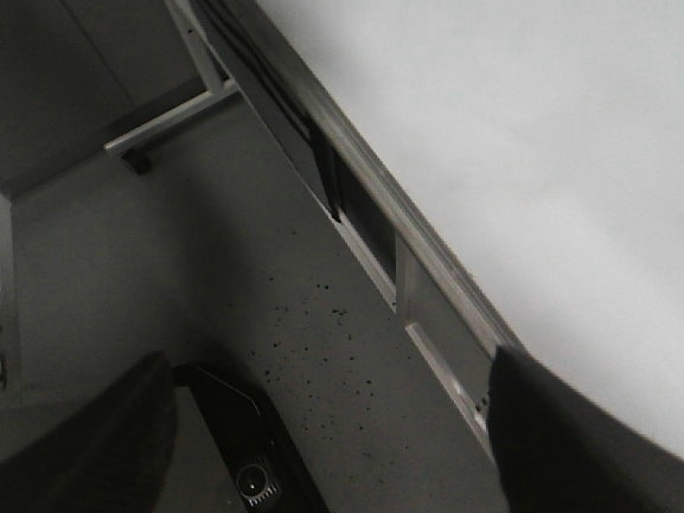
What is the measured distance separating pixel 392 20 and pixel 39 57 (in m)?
1.061

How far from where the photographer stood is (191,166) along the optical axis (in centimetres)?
136.4

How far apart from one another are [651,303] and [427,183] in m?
0.125

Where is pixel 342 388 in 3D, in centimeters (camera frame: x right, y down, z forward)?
(0.0, 25.0, 111.6)

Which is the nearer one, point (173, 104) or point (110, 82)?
point (110, 82)

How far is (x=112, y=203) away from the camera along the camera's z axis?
1362mm

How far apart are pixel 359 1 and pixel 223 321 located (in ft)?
3.130

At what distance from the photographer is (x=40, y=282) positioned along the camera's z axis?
1303 millimetres

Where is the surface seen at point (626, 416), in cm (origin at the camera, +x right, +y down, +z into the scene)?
(12.4, 6.9, 25.9)

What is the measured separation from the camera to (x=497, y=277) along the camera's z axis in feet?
0.965

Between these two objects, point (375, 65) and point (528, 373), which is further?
point (375, 65)

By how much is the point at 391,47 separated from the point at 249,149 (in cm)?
106.4

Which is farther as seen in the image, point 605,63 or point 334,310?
point 334,310

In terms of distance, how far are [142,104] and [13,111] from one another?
0.265 meters

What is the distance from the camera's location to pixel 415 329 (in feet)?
2.283

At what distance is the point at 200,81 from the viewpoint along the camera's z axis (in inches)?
54.02

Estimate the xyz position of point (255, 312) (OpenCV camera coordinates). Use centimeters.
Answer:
(-18.0, 11.5, 120.8)

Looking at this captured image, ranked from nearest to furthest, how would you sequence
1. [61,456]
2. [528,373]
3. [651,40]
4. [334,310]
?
[61,456] → [528,373] → [651,40] → [334,310]

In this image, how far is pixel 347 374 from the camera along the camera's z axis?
1.124m

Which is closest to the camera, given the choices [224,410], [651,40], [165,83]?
[651,40]

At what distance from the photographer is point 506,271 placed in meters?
0.290

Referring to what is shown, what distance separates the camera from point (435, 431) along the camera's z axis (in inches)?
41.75

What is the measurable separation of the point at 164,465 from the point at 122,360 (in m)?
1.196
